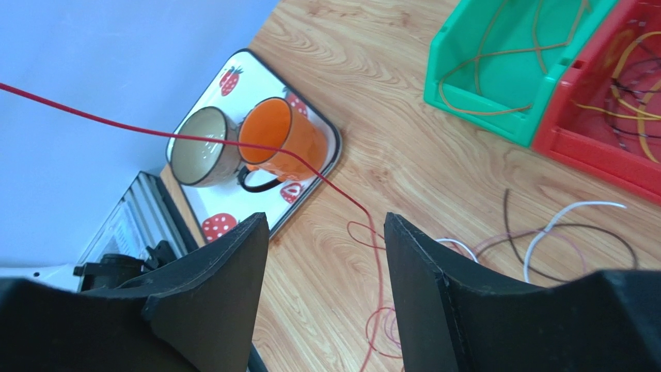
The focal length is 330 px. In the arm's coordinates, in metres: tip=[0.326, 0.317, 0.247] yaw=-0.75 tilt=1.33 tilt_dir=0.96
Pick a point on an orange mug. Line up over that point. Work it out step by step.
Orange mug: at (276, 127)
Spot straight below the gripper: (447, 280)
Gap right in the picture ≈ -0.184 m
Gap up in the picture ≈ 0.211 m
Picture right, in the arm's axes = (cos(yaw), sin(yaw)) = (cos(-0.75), sin(-0.75)) = (0.732, -0.682)
Picture up, in the arm's axes = (-sin(yaw), cos(yaw)) = (0.682, 0.732)
Move = gap right × picture right + gap up × picture up = -0.184 × (0.732, -0.682) + 0.211 × (0.682, 0.732) = (0.009, 0.280) m
Target = tip + move = (0.326, 0.317) + (0.009, 0.280) = (0.335, 0.597) m
Length of the move = √(0.009² + 0.280²) = 0.280 m
Lined up before moving (within 0.02 m)? 0.280 ≥ 0.02, so no
